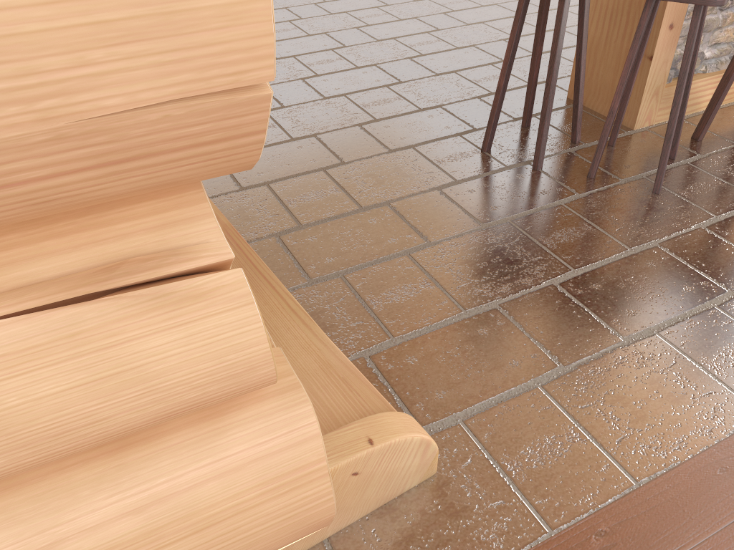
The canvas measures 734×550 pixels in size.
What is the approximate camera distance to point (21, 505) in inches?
29.2

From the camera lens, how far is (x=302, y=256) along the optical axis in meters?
2.60

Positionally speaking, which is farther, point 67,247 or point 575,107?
point 575,107

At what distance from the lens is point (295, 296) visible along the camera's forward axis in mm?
2394

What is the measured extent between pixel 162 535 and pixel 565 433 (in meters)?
1.37

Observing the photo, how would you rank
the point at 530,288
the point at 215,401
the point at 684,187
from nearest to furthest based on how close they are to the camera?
the point at 215,401 < the point at 530,288 < the point at 684,187

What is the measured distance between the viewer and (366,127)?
11.7 feet

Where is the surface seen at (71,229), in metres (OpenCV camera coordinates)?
(-0.31, -0.05, 0.67)

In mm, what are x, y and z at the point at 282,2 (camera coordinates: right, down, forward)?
(-757, -2431, 5665)

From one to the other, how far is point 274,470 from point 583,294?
71.2 inches

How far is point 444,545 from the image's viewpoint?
160cm

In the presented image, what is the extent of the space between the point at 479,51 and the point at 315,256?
8.82ft

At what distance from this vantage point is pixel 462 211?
2.85 metres

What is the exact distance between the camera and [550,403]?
6.45 ft

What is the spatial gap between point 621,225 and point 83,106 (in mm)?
2630

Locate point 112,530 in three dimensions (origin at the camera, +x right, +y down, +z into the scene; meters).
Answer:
(-0.31, 0.31, 0.77)

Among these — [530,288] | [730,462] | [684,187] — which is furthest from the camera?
[684,187]

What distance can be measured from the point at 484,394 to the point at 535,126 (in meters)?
2.05

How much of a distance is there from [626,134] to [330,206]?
5.69ft

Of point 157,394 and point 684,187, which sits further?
point 684,187

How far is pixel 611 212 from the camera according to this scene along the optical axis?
284 cm

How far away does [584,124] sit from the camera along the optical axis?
140 inches

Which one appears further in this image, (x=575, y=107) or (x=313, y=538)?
(x=575, y=107)
